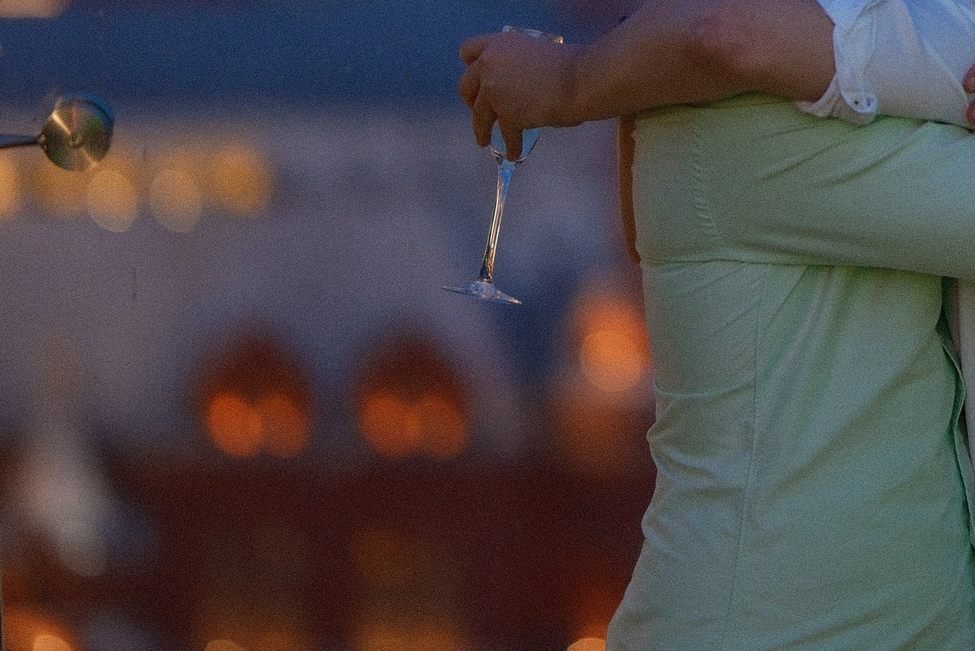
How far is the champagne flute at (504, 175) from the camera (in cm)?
682.0
